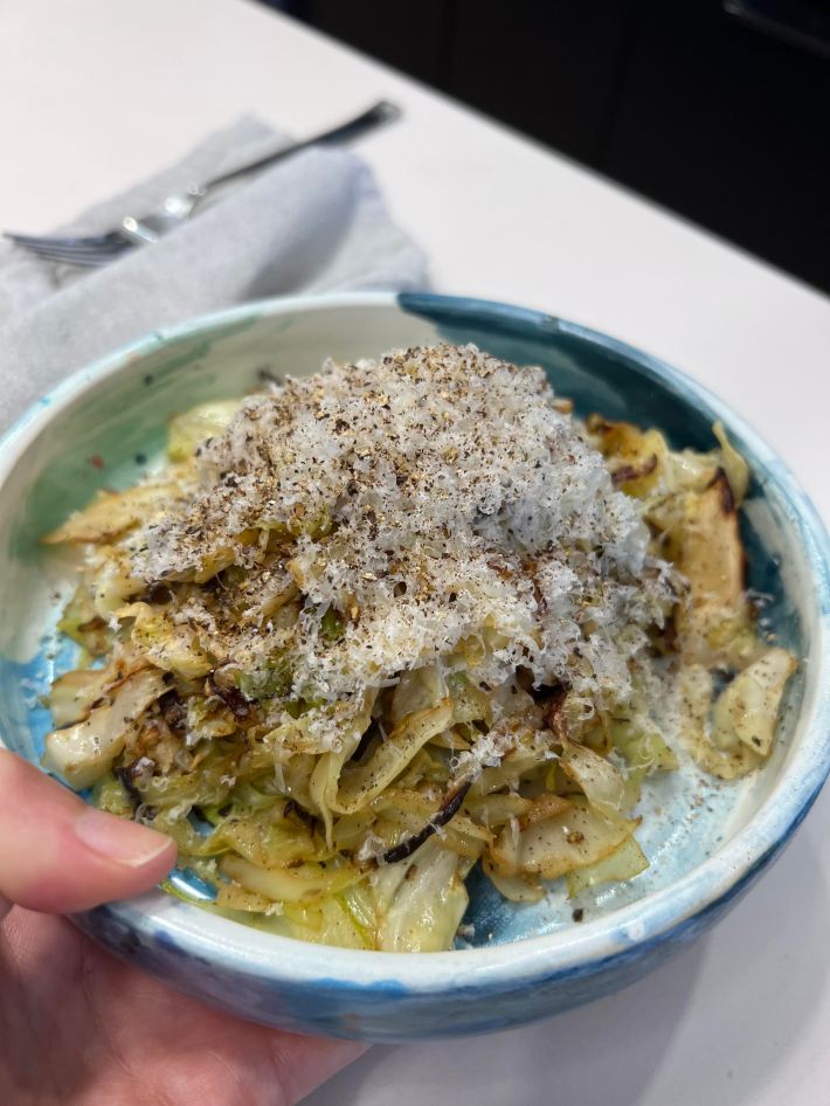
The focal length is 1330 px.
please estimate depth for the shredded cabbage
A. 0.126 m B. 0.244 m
B
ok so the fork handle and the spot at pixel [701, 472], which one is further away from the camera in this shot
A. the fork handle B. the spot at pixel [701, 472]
A
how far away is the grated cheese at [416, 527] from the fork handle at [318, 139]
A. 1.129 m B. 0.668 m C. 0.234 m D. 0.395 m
C
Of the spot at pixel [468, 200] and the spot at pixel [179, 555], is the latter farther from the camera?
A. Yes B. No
B
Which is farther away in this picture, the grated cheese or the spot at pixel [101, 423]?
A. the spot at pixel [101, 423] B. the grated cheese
A
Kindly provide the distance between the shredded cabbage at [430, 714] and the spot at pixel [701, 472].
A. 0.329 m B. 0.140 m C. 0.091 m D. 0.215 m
C
